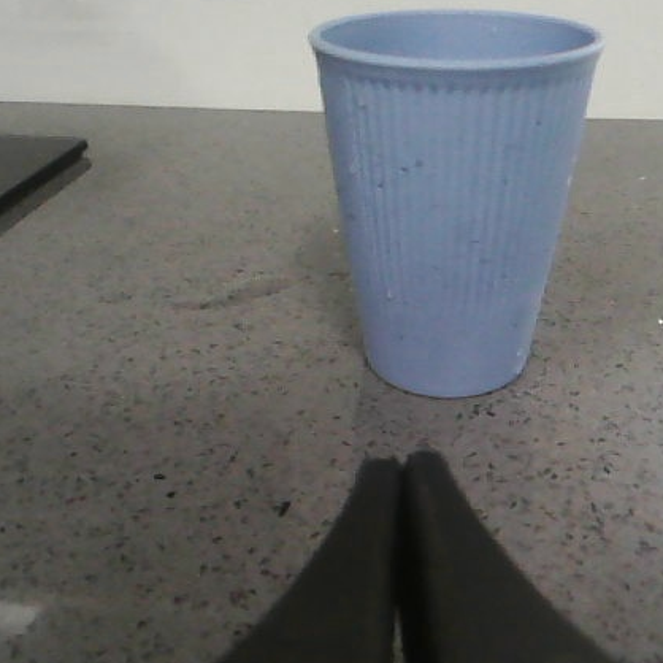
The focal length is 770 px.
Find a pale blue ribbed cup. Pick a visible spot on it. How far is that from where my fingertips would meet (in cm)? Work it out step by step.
Where the fingertips would meet: at (413, 513), depth ≈ 11.7 cm
Pale blue ribbed cup: at (454, 200), depth ≈ 20.8 cm
Forward = object depth − fingertip depth = 20.8 − 11.7 = 9.1 cm
Right of the fingertips ≈ 1.2 cm
Down from the fingertips ≈ -5.9 cm
Straight-line distance = √(forward² + right² + down²) = √(9.1² + 1.2² + (-5.9)²) = 10.9 cm
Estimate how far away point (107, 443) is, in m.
0.230
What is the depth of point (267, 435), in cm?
23.4
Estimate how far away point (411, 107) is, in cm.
19.6
